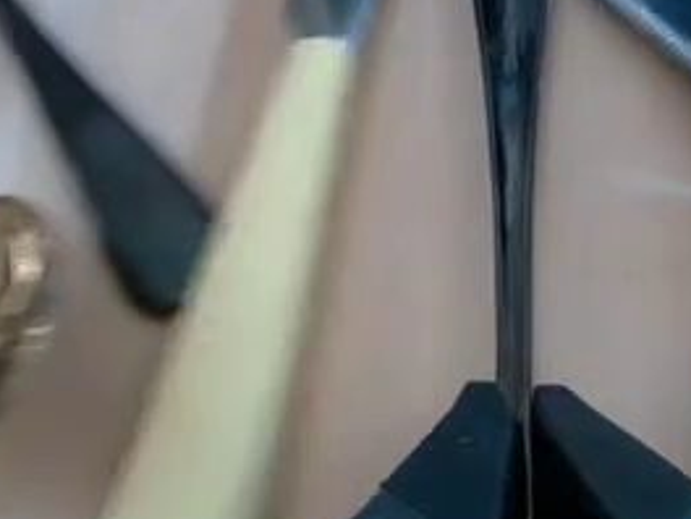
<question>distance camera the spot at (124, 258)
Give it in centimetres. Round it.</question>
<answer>That's 14 cm.</answer>
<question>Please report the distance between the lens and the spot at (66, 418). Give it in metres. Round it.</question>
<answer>0.13 m.</answer>
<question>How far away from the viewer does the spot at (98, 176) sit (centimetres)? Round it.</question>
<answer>I'd estimate 15 cm.</answer>
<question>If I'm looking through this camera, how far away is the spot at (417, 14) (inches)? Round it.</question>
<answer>The camera is 6 in from the spot at (417, 14).</answer>
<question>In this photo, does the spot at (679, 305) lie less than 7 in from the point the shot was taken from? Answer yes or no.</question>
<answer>Yes</answer>
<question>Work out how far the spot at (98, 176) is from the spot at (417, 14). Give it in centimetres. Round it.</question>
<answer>Best guess: 6 cm.</answer>
